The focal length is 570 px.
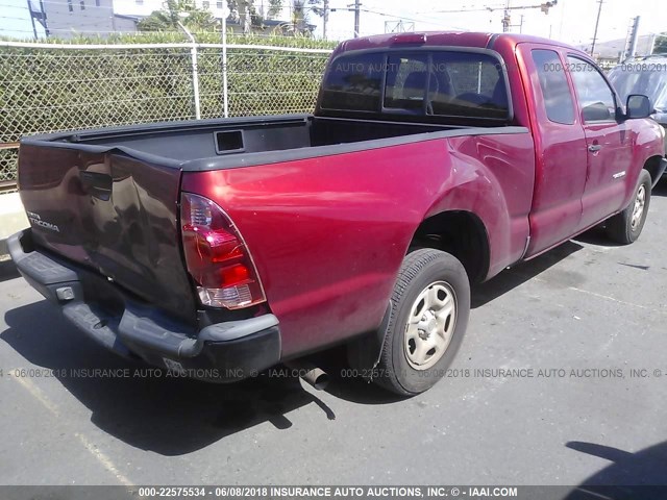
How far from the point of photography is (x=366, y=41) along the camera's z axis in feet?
14.5

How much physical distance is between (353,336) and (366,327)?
0.08 m

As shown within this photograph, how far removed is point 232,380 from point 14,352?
2.15 m

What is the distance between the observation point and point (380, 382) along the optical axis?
119 inches

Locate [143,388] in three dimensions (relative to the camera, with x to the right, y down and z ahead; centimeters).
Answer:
(-111, 81, 330)

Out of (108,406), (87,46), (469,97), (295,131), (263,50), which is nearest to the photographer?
(108,406)

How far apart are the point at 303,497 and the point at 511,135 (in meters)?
2.38

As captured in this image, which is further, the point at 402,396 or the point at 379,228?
the point at 402,396

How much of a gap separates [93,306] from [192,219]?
115 centimetres

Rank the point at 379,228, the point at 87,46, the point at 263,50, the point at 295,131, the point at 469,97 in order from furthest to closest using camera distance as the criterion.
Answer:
the point at 263,50 → the point at 87,46 → the point at 295,131 → the point at 469,97 → the point at 379,228

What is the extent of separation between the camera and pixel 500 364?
361cm

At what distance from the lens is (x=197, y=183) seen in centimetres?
212

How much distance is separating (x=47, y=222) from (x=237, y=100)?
5.98 metres

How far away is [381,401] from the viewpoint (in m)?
3.19

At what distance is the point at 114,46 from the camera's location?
7.21 meters

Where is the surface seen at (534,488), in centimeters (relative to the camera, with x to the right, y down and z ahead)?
(90, 107, 254)

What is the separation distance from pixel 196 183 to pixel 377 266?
37.0 inches

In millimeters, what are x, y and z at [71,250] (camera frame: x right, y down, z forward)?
(-1437, 3, 3100)

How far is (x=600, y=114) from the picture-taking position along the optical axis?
4.61 m

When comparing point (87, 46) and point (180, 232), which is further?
point (87, 46)

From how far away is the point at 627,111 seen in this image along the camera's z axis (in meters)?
4.88

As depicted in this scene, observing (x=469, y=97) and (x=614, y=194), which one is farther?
(x=614, y=194)

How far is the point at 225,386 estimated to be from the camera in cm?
332
